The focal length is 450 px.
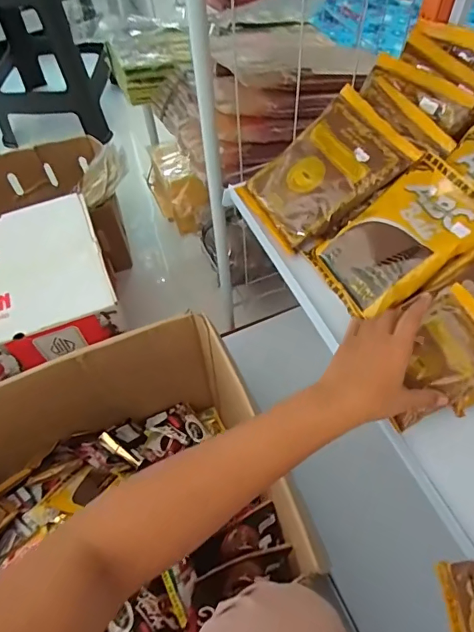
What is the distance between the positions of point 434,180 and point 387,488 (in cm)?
54.5

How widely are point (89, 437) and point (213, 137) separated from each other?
1.767ft

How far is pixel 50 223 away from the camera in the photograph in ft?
2.962

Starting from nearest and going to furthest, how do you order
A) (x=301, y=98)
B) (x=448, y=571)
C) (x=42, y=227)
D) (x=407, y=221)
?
(x=448, y=571), (x=407, y=221), (x=301, y=98), (x=42, y=227)

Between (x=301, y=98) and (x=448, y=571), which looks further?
(x=301, y=98)

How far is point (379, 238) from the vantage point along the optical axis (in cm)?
51.3

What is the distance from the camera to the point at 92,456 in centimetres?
78.5

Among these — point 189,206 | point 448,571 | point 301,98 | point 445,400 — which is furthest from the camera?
point 189,206

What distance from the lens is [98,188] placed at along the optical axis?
3.318ft

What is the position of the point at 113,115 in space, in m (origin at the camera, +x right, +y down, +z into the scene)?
(-0.403, -0.649, 1.501)

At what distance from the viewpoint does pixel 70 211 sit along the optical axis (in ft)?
2.979

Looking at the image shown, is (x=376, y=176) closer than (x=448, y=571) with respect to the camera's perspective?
No

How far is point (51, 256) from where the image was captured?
869 mm

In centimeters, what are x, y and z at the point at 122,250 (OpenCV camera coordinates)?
(-28.7, -16.4, 114.1)

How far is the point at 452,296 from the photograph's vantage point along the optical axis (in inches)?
17.90

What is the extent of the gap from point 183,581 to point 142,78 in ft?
2.673

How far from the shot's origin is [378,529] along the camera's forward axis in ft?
2.622

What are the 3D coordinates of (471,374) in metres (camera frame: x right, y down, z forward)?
(0.214, 0.054, 0.418)

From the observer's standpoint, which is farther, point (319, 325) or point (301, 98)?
point (301, 98)

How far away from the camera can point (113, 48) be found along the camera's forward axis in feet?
2.747

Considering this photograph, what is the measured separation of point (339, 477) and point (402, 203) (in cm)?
54.0

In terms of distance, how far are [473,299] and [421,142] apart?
0.207m

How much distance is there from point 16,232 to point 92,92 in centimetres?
70.1
